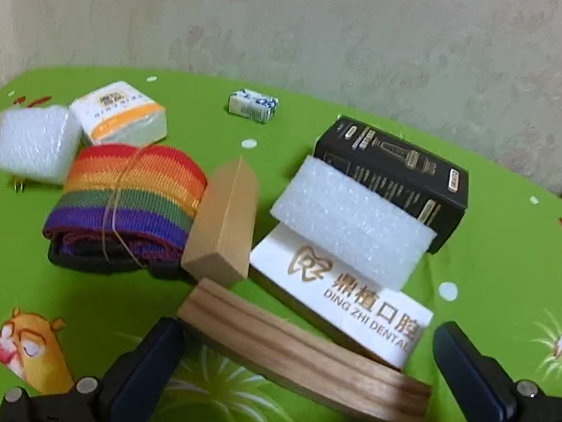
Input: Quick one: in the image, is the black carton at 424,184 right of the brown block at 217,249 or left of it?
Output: Right.
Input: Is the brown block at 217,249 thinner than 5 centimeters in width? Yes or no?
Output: Yes.
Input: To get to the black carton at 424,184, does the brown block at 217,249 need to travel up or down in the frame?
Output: Up.
